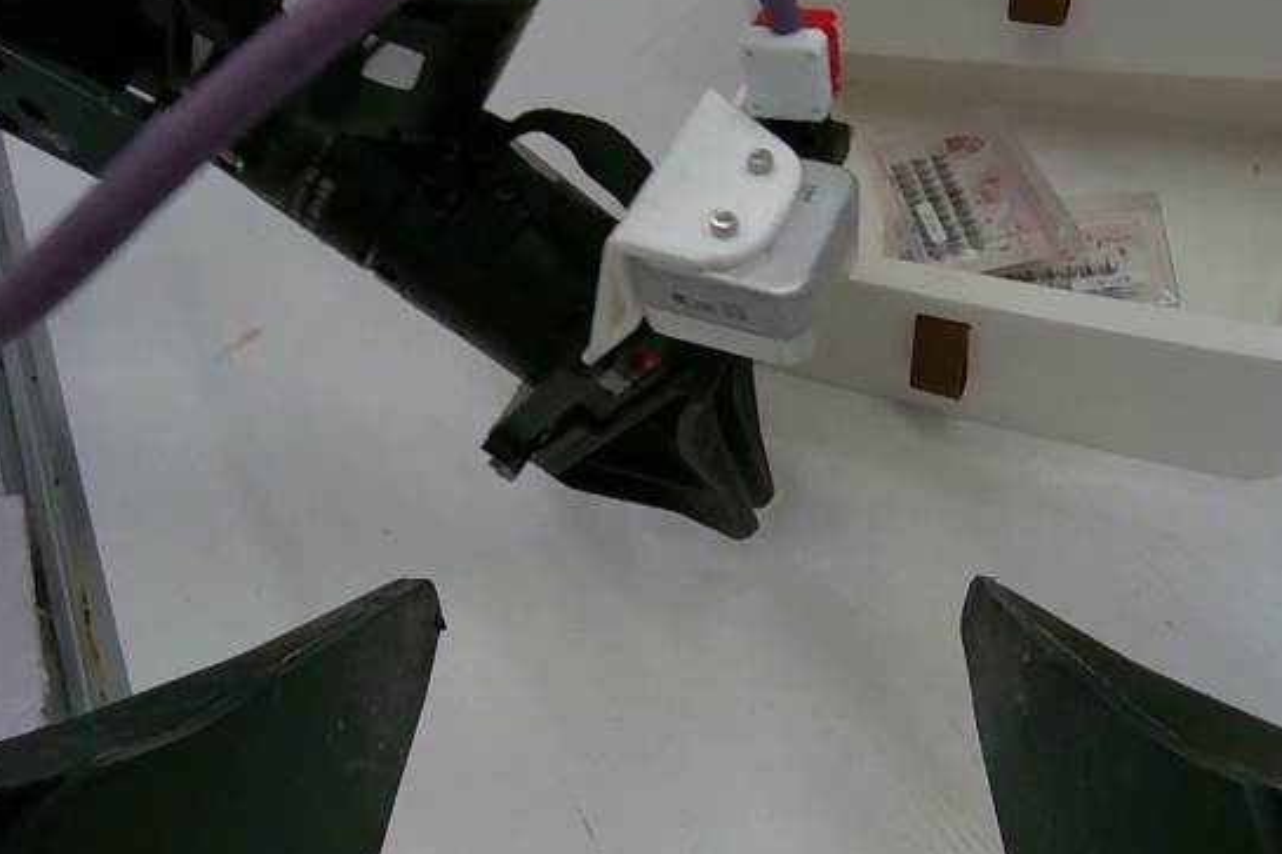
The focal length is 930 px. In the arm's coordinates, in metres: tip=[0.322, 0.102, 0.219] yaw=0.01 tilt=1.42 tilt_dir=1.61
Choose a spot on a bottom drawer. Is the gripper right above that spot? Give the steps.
Bottom drawer: at (1224, 384)
Spot straight below the gripper: (825, 838)
Error right in the picture ≈ 0.146 m
Error up in the picture ≈ 0.130 m
Picture right, in the arm's axes = (cos(yaw), sin(yaw)) = (cos(0.01), sin(0.01)) = (1.000, 0.010)
Picture up, in the arm's axes = (-sin(yaw), cos(yaw)) = (-0.010, 1.000)
Move = error right * picture right + error up * picture up = 0.146 * (1.000, 0.010) + 0.130 * (-0.010, 1.000) = (0.145, 0.131) m
Goal = tip + move = (0.322, 0.102) + (0.145, 0.131) = (0.467, 0.233) m
Length of the move = sqrt(0.145^2 + 0.131^2) = 0.195 m
Lined up (within 0.02 m)? 0.195 >= 0.02, so no
